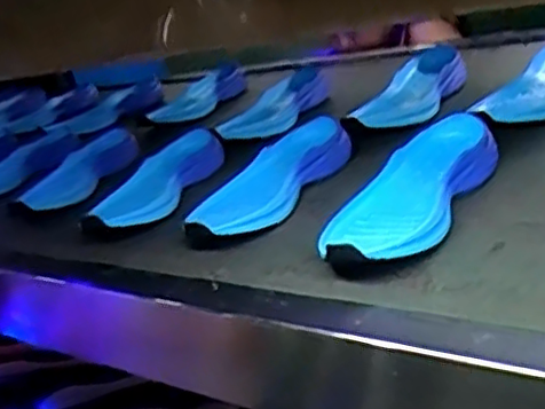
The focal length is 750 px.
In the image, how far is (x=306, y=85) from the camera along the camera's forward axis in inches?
44.31

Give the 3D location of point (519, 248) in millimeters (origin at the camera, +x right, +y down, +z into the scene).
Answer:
(185, 33, 563)

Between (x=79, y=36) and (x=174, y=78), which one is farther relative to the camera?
(x=174, y=78)

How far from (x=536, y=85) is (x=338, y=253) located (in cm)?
42.6

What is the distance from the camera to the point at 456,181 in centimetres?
65.9

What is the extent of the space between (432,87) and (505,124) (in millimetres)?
190

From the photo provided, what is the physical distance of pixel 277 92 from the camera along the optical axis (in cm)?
113.1

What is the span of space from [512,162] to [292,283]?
0.879ft

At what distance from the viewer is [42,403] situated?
1.248 meters

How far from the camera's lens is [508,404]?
0.961 m

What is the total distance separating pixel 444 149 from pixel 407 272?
17.8 centimetres

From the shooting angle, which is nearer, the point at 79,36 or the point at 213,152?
the point at 79,36

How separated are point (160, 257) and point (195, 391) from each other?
21.64 inches

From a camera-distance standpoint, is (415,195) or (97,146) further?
(97,146)

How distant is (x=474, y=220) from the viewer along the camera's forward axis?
0.622m

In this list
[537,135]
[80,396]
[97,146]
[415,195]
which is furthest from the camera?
[80,396]

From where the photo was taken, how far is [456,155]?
2.164 ft

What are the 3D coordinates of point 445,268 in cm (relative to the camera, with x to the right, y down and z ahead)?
(13.1, 4.8, 56.5)

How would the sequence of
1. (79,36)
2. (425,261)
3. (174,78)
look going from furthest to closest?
(174,78) > (425,261) > (79,36)

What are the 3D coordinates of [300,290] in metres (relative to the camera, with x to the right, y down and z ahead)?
(0.022, 0.068, 0.590)

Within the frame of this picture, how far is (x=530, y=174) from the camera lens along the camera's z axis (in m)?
0.691

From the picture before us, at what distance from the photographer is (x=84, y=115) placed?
60.09 inches

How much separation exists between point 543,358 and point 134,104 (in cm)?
122.5
